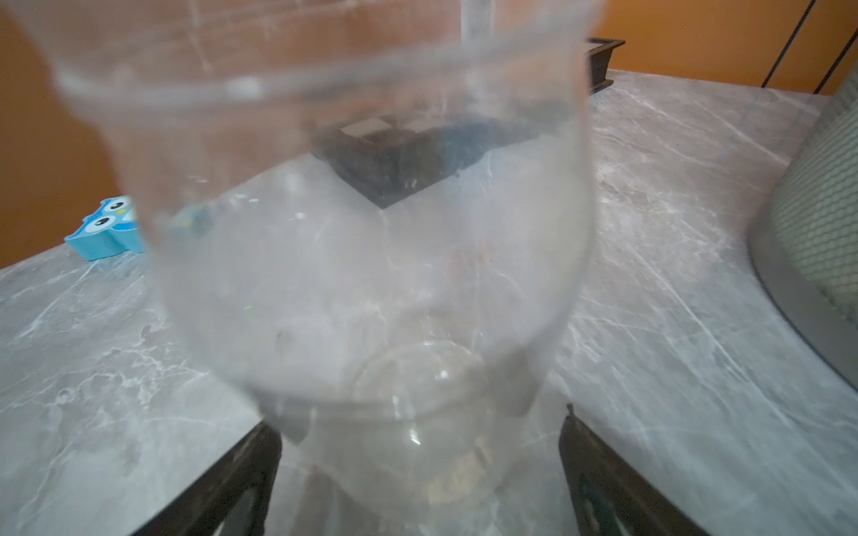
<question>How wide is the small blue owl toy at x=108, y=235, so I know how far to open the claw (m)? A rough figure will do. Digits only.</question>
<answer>0.04</answer>
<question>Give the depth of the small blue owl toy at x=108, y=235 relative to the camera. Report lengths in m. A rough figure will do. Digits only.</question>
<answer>0.20</answer>
